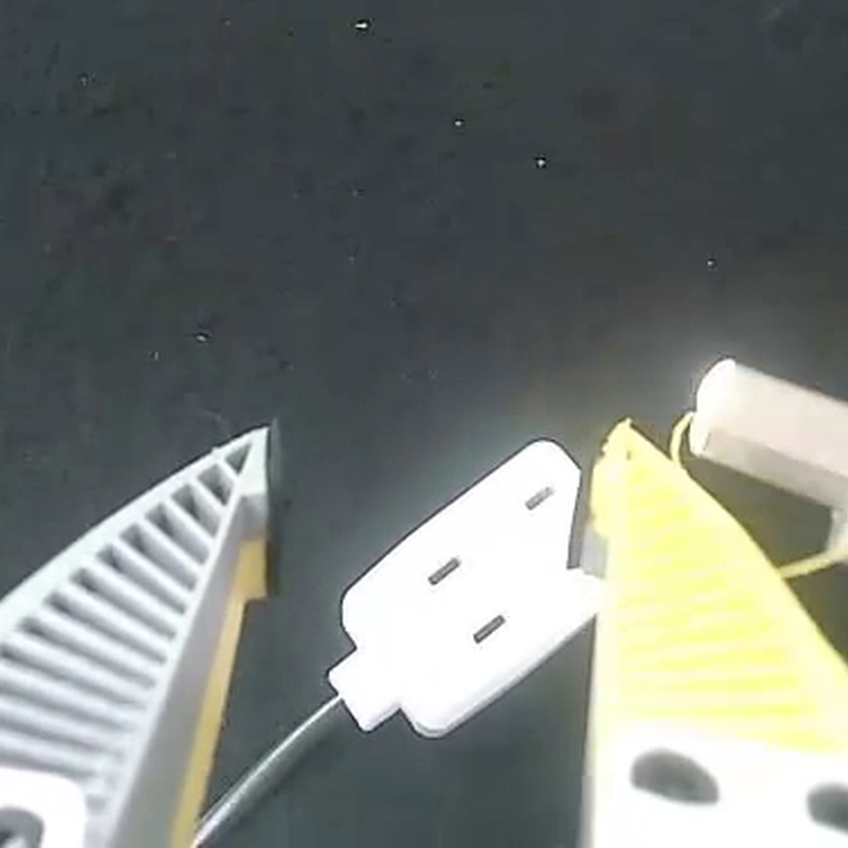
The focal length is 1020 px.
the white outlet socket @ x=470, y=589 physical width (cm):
2.9
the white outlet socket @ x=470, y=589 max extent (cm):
4.9
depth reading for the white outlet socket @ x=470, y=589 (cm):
17.3
